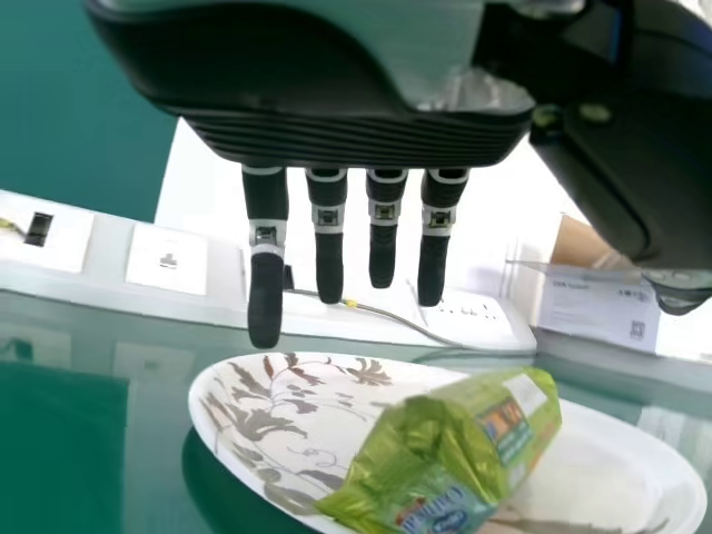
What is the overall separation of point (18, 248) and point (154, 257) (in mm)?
138

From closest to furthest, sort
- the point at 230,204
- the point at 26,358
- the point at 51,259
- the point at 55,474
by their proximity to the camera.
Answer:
the point at 55,474, the point at 26,358, the point at 51,259, the point at 230,204

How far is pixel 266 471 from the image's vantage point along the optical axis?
14.3cm

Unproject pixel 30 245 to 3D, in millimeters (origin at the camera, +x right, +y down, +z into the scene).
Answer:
(-310, -9, 323)

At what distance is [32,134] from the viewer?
0.363m

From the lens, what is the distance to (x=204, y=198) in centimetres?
49.0

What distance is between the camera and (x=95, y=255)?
1.195ft

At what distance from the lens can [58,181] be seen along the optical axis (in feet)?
1.254

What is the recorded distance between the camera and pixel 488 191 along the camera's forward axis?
796mm

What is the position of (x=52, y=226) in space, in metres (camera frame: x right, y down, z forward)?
(-0.304, -0.028, 0.349)

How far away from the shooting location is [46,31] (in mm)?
362

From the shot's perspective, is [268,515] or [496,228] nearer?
[268,515]

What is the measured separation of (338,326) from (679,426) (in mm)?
384

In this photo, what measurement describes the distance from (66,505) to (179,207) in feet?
1.355

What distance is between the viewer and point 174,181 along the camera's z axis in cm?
46.9

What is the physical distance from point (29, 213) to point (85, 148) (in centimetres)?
9.9

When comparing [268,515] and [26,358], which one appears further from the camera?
[26,358]

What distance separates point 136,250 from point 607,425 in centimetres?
44.3

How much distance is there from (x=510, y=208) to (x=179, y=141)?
0.628 meters

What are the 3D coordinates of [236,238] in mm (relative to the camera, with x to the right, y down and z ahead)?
(-159, -21, 511)

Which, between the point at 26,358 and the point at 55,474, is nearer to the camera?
the point at 55,474

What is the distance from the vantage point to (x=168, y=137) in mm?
463

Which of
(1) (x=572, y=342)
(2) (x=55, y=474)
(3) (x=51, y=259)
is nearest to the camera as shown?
(2) (x=55, y=474)
